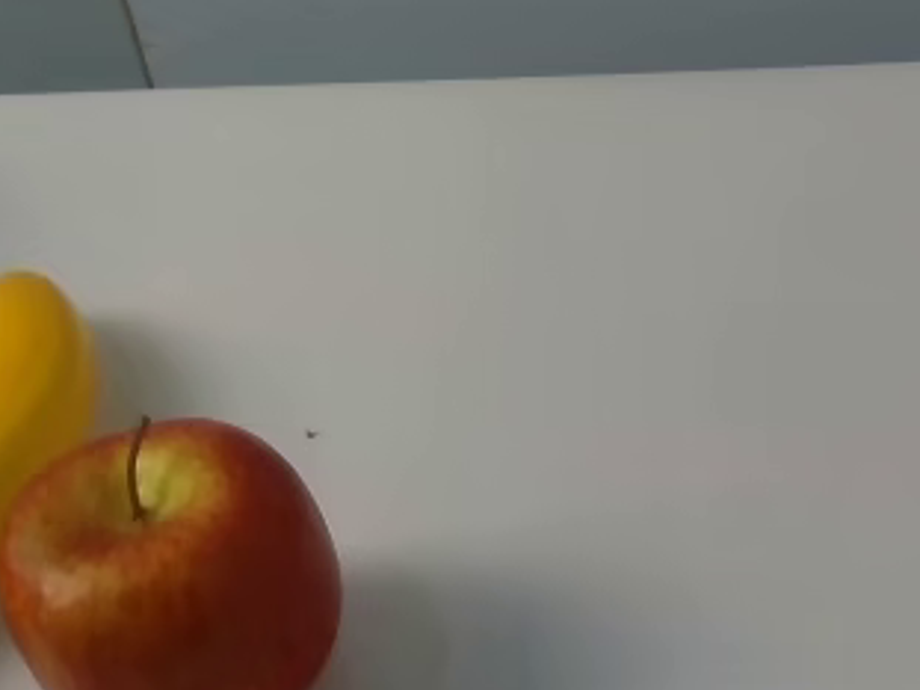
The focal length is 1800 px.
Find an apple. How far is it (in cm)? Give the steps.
Pixel: (167, 570)
Endpoints: (28, 662), (320, 517)
Size in pixels = sqrt((320 - 28)^2 + (662 - 517)^2) = 326 px
Physical size: about 7.6 cm
Distance = focal length * physical size / size in pixels = 1800 * 7.6 / 326 = 42.0 cm
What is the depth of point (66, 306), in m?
0.557
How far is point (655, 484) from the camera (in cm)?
52.6
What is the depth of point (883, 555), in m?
0.507
